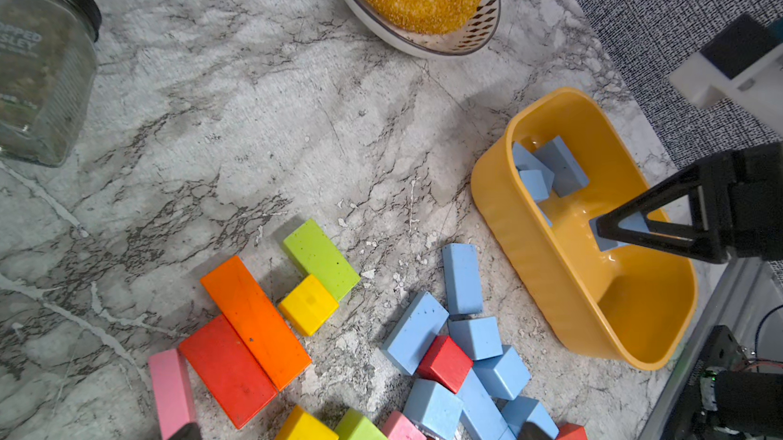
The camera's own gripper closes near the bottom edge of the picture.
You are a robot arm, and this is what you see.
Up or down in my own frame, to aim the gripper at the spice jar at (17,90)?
It's up.
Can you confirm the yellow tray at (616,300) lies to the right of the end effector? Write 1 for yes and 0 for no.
1
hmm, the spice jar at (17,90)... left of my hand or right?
It's left for the spice jar at (17,90).
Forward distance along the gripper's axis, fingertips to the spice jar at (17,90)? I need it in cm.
It's 12.6 centimetres.
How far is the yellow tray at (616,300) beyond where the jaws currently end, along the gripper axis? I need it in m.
About 0.230 metres along the axis.
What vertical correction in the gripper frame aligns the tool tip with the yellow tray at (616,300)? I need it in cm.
Move the gripper 11.0 centimetres down.
